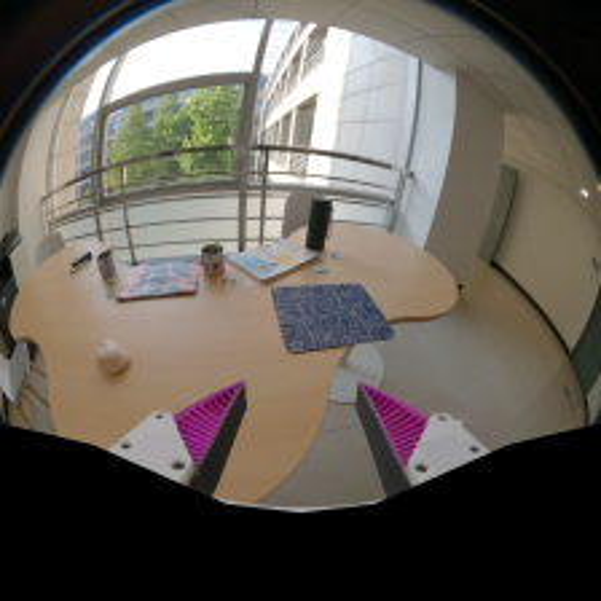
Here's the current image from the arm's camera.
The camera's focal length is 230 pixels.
In this image, the depth of the point at (368, 382) is roughly 1.33 metres.
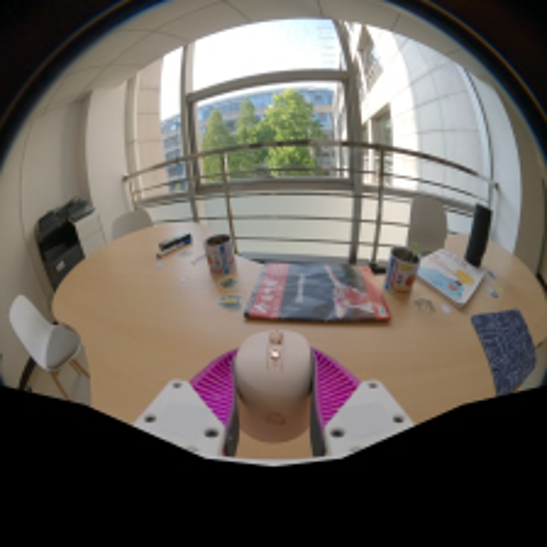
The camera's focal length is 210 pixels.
In this image, the depth of the point at (245, 155) is roughly 1.62 metres.
